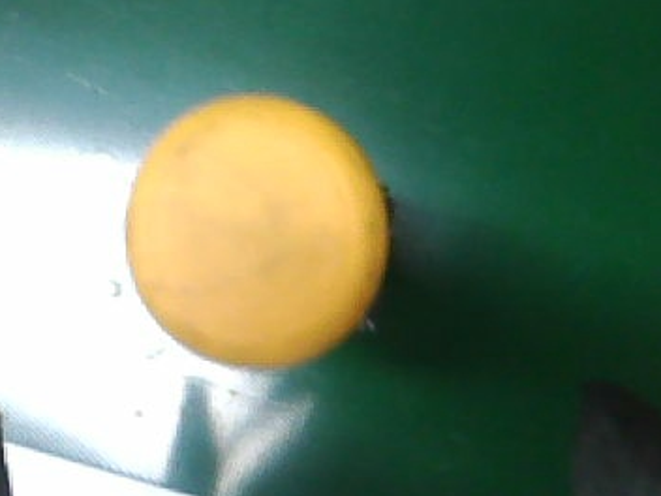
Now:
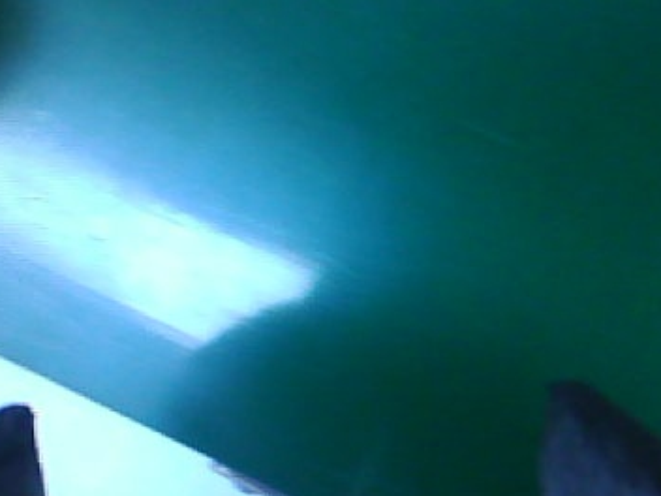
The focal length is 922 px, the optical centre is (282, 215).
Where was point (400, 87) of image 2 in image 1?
[353, 62]
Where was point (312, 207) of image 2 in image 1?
hidden
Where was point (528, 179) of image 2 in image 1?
[503, 135]
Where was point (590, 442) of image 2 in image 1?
on the gripper
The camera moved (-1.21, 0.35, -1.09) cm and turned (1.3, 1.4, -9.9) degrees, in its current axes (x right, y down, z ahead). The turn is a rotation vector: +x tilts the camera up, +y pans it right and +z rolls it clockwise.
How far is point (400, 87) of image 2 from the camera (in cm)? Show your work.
In image 1: (353, 62)
Lens distortion: small
With the camera's turn undone = (353, 62) rotated by (-1.3, -1.4, 9.9) degrees = (354, 96)
Parallax in x = 354 - 400 = -46 px
Pixels from centre = 354 - 282 = 72 px
Depth = (focal length * move right - pixels from centre * move ahead) / parallax = (922 * (-1.21) - 72 * (-1.09)) / (-46) = (-1115.62 - (-78.48)) / (-46) = -1037.14 / (-46) = 22.5 cm
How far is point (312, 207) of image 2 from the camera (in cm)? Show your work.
In image 1: hidden, so can't triangulate
Estimated depth: about 21.6 cm
